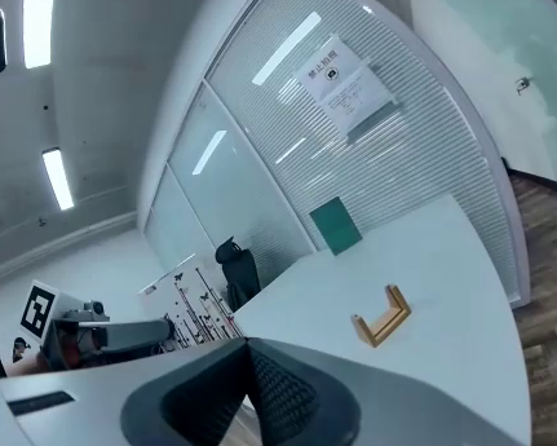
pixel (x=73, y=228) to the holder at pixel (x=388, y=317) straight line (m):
4.53
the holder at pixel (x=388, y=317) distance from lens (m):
0.32
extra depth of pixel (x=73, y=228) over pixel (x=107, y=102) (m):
0.56
